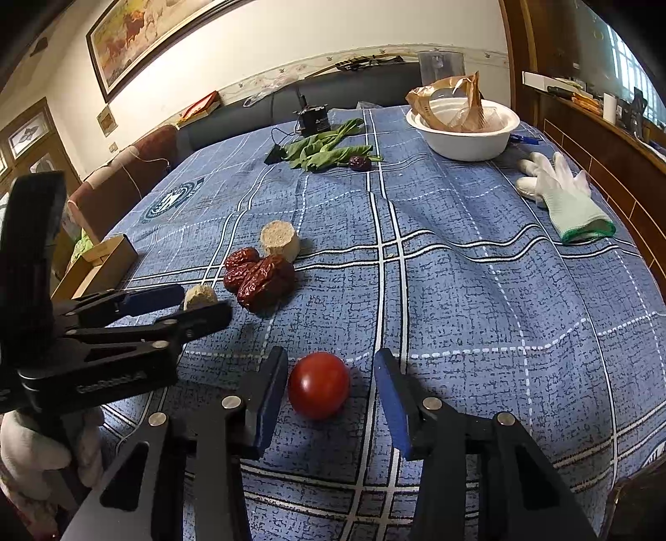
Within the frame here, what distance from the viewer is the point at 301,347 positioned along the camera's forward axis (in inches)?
5.66

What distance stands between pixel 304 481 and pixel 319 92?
136.8cm

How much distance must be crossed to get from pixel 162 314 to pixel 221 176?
1.001ft

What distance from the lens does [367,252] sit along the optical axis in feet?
0.599

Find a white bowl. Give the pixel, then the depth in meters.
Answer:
(466,144), 0.215 meters

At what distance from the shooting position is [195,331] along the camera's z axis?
126 mm

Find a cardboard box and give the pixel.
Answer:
[100, 262]

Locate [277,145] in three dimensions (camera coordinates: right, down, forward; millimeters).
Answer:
(-82, -223, 352)

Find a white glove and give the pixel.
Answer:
[562,192]

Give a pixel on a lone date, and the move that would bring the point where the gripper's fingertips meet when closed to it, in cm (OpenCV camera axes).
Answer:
(360, 163), offset (3.5, -17.8, 13.9)

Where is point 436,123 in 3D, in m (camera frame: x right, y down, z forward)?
(0.129, -0.197, 0.243)

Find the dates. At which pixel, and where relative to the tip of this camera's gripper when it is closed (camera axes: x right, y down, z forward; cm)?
(260, 277), offset (-4.5, -4.3, 3.1)

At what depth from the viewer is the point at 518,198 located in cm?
17.7

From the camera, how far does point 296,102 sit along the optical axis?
3.374ft

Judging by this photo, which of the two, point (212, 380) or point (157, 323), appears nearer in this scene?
point (157, 323)

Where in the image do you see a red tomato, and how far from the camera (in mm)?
(319, 385), 100 mm

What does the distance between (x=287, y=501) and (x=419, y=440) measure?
76mm

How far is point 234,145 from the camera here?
53.8cm

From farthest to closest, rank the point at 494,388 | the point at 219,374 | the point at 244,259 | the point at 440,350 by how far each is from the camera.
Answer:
the point at 244,259 → the point at 219,374 → the point at 440,350 → the point at 494,388

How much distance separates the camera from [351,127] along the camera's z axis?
377 mm

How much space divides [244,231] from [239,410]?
7.78 inches

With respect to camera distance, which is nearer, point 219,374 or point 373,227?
point 219,374

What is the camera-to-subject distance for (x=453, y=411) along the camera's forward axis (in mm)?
70
